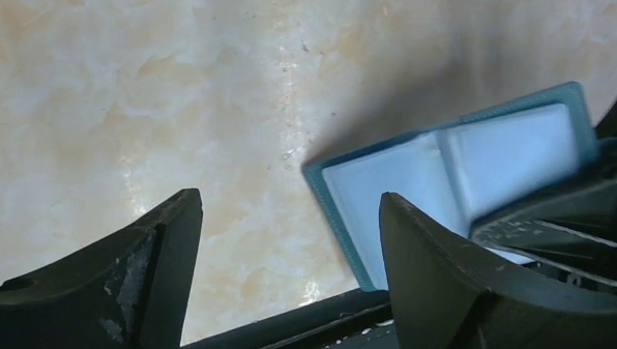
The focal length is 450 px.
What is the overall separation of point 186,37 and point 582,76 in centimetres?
31.6

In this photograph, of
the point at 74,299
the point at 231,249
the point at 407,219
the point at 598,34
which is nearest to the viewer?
the point at 74,299

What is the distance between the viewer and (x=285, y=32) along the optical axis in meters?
0.254

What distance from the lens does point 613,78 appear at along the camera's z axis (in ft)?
1.254

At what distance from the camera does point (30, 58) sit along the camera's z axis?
8.13 inches

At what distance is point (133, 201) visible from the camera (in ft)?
0.819

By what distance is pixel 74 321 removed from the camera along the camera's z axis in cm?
6.3

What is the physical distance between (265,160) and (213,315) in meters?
0.109

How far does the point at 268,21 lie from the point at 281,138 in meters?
0.070

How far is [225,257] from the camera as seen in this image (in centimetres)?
28.5

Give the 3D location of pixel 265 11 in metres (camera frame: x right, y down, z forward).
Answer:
(-0.024, -0.091, 0.246)

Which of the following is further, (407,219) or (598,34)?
(598,34)

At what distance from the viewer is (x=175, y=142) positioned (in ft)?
0.816

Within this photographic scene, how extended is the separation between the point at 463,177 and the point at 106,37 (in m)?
0.206

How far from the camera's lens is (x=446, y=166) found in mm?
257

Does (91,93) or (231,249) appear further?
(231,249)

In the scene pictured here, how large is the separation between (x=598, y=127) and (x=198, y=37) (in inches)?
9.02

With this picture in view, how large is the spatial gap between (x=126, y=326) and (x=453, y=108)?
286mm

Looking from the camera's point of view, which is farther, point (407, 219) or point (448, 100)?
point (448, 100)

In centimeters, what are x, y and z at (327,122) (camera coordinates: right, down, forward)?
(1.2, -3.3, 28.4)

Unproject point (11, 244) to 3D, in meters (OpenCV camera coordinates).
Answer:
(-0.157, 0.037, 0.231)

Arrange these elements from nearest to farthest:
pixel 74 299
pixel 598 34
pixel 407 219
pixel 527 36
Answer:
1. pixel 74 299
2. pixel 407 219
3. pixel 527 36
4. pixel 598 34

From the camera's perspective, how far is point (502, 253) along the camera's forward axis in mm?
272
